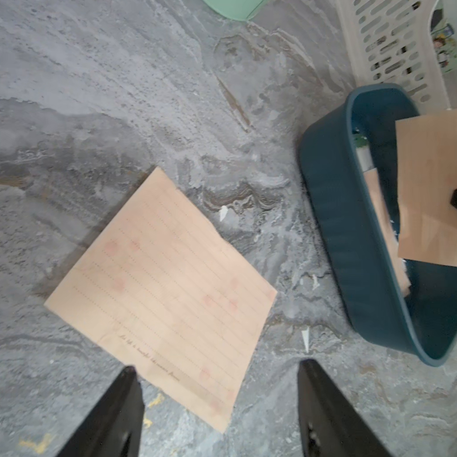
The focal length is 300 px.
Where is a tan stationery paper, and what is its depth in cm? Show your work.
Pixel: (161, 293)
Edge pixels: (99, 235), (253, 351)
Size in the image = √((253 - 99)² + (351 - 235)²) = 193 px
Real size ≈ 13.6 cm
Distance = focal length · real size / size in the image = 300 · 13.6 / 193 = 21.1 cm
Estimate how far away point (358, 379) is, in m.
0.29
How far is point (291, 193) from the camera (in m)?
0.28
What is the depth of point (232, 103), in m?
0.26
